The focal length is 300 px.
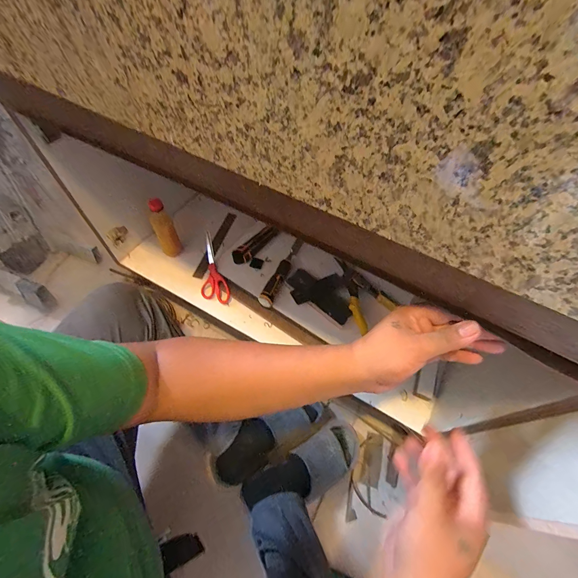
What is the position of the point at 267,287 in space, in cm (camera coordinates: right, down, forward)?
(-5.3, -0.4, 72.3)

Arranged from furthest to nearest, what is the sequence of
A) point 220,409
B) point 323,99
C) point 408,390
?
point 408,390, point 220,409, point 323,99

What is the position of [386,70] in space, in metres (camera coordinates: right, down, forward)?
(0.052, -0.116, 0.160)

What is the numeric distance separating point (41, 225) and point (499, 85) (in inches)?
47.54

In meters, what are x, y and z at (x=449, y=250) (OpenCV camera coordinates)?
(0.119, -0.028, 0.222)

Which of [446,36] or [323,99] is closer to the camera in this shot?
[446,36]

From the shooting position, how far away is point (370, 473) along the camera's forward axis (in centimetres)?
70.9

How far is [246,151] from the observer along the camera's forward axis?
10.01 inches

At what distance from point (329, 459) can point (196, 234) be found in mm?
722

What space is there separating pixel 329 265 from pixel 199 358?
1.799 feet

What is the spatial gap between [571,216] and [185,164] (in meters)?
0.558

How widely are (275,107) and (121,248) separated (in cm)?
78.0

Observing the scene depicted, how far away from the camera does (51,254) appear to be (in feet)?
3.370

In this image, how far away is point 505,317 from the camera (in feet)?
0.935

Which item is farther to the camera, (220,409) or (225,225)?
(225,225)

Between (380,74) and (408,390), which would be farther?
(408,390)

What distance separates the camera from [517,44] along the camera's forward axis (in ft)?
0.422

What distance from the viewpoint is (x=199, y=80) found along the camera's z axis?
227mm

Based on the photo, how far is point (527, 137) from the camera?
150mm

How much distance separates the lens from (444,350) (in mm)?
283

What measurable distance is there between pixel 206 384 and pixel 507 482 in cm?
38.4

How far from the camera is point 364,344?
1.037 feet

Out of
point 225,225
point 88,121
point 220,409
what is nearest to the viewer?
point 220,409
